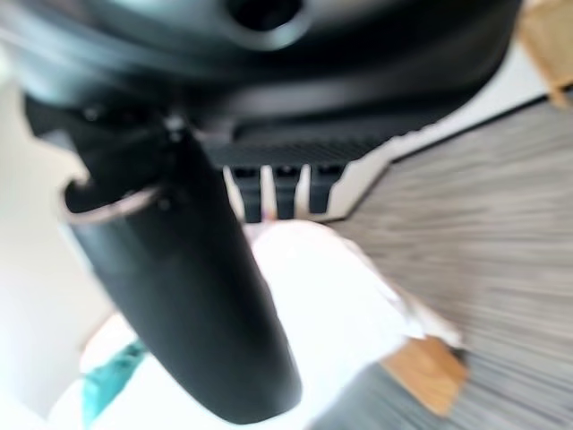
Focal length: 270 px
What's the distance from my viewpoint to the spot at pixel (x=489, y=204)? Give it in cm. 114.7
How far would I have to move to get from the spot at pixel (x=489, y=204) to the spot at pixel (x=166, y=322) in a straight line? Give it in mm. 1406
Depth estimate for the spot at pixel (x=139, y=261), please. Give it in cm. 5.8
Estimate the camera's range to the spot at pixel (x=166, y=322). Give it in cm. 6.6
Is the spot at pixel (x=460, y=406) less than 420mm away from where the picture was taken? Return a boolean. False
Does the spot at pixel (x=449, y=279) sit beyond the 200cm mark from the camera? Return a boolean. False
